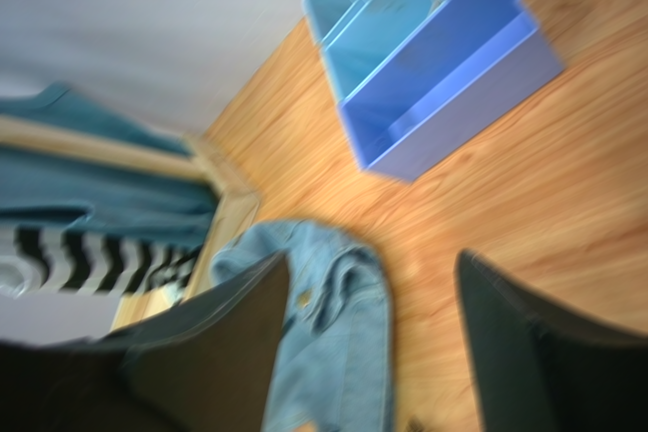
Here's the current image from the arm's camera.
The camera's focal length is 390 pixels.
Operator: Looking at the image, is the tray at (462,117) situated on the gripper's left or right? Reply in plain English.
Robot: Right!
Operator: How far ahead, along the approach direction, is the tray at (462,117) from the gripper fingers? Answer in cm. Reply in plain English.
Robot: Something like 17.5 cm.
